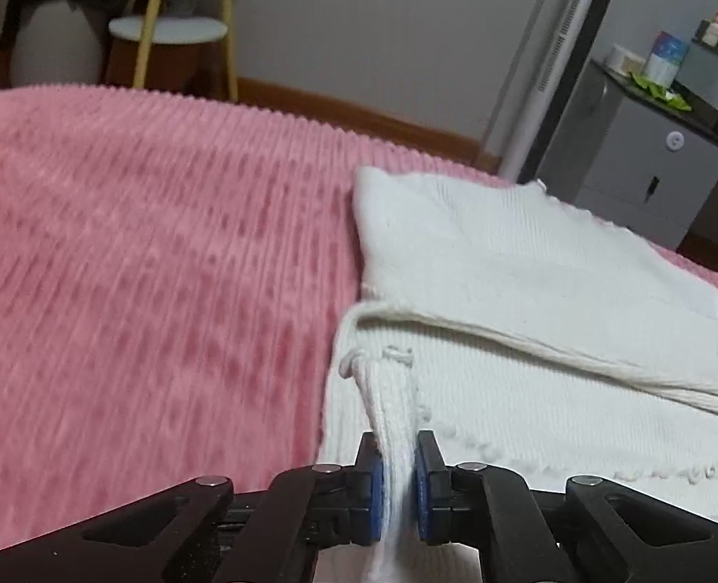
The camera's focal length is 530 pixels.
I want to know how far pixel x=538, y=129 is from the camera. No need to be exact. Reply in plain English.
Somewhere near 1429 mm.
Work out which of pixel x=532, y=1 and the pink bed located at x=76, y=289 is closer to the camera. Reply in plain English.
The pink bed located at x=76, y=289 is nearer the lens.
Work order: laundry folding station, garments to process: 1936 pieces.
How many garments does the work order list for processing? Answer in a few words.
1936 pieces
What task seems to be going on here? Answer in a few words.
Folding a piece of clothing
Now determine: the white sweater located at x=539, y=345 or pixel x=282, y=167, which is farther from the camera? Reply in plain English.
Pixel x=282, y=167 is the farther one.
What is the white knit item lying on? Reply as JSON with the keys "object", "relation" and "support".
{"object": "white knit item", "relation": "on", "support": "pink ribbed cover"}
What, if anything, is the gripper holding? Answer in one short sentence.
The gripper is pinching a bit of white ribbed knit fabric.
